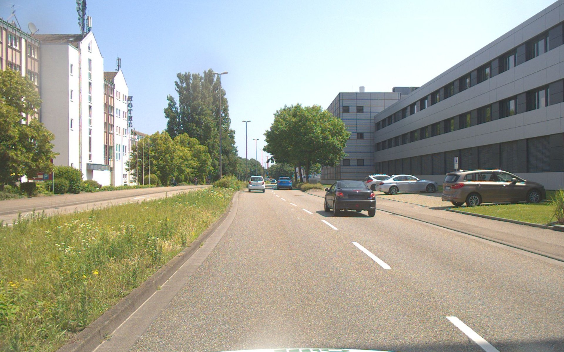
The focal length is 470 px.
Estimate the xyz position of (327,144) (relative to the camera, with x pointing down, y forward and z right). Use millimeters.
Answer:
(-3619, 61778, 5268)

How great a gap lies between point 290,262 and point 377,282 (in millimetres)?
2121

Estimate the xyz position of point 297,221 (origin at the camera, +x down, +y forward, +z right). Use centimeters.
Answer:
(163, 1689, 38)

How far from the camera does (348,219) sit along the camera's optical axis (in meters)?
17.6

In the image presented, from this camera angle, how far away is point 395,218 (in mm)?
18048

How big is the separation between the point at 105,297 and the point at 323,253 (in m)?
5.24

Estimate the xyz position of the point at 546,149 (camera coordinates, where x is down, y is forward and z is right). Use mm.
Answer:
(-1435, 30611, 16799)

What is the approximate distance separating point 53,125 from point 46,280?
5634 cm

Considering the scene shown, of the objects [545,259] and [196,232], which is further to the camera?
[196,232]

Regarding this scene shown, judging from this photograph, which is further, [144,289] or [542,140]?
[542,140]

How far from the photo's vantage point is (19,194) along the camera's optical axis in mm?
34783

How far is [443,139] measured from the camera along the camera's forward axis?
158ft

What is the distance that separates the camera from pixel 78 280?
5.39 metres

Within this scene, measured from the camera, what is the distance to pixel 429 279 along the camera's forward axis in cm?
729

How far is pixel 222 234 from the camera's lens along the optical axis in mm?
12519

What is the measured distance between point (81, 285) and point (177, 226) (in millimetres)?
4982

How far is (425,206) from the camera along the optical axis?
23.6m

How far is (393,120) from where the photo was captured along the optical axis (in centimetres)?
6878

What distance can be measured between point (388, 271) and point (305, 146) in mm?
55098

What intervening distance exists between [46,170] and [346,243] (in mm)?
31393

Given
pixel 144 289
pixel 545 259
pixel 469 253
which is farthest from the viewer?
pixel 469 253

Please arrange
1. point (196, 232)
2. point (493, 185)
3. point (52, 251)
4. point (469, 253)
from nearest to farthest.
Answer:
point (52, 251), point (469, 253), point (196, 232), point (493, 185)

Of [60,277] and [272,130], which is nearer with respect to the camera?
[60,277]
